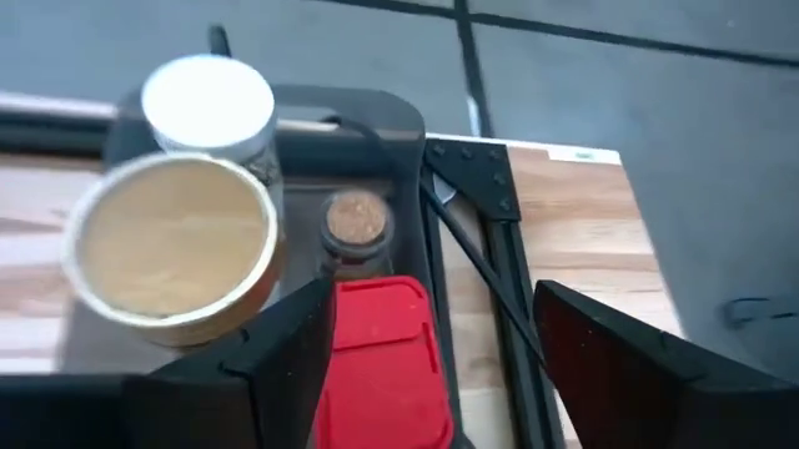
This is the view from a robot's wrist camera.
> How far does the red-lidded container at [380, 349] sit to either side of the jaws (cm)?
I'd say 1.8 cm to the left.
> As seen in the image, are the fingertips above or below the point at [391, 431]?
The fingertips appear above the point at [391, 431] in the image.
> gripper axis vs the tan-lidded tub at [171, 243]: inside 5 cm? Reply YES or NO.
NO
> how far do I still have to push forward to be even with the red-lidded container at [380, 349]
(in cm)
Approximately 3.1 cm.
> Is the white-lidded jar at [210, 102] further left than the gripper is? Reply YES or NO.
YES
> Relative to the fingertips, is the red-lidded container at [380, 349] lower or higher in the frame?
The red-lidded container at [380, 349] is lower in the frame.
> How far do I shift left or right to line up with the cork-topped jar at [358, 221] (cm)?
Close to 3.1 cm to the left.
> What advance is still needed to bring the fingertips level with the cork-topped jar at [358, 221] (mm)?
About 93 mm along the axis.
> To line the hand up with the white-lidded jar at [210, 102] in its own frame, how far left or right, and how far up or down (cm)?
The gripper should go 8.2 cm to the left and 4.6 cm up.
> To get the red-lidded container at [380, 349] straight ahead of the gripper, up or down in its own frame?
Move down.
